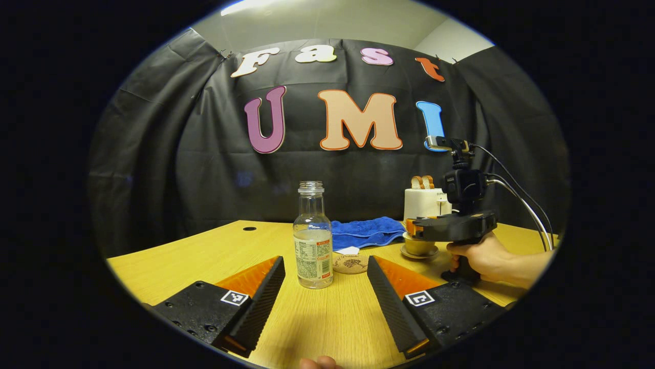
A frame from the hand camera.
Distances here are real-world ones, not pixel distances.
measured distance the spot at pixel column 266, row 178 to the spot at pixel column 233, row 84 = 67 cm
camera depth of the spot at pixel column 358, row 103 = 63 cm
the spot at pixel column 364, row 87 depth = 63 cm
the spot at pixel column 375, row 101 depth estimate = 63 cm
